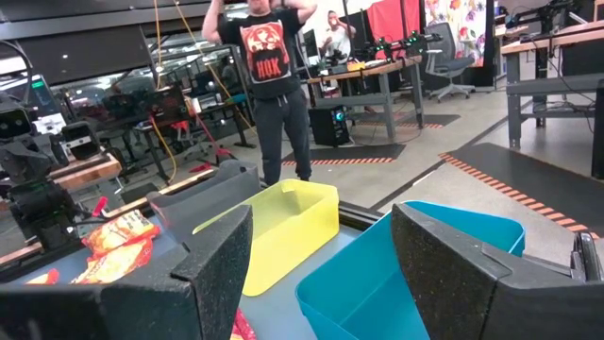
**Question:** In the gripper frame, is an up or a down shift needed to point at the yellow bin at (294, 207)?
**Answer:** down

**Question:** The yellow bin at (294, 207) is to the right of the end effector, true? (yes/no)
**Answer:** no

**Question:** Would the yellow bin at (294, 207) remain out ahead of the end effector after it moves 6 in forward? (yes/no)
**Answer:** yes

